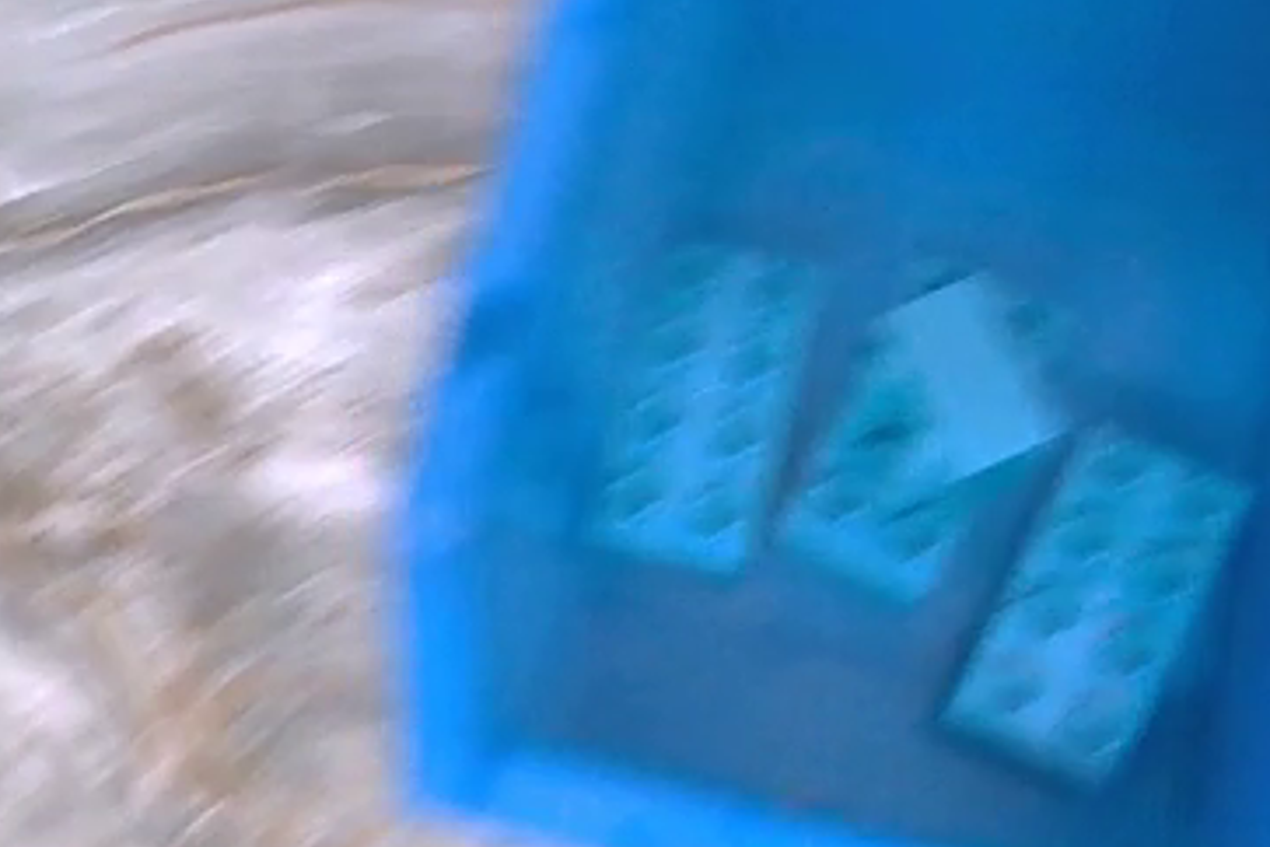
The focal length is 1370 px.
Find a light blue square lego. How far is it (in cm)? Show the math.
Pixel: (1107, 593)
Opposite edges: (1027, 760), (1175, 454)
Span in the image = √((1175 - 1027)² + (760 - 454)²) = 340 px
True span ≈ 6.5 cm
Distance = focal length × true span / span in the image = 1370 × 6.5 / 340 = 26.2 cm
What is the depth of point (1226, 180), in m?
0.288
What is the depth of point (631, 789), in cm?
22.9
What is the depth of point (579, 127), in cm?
19.8
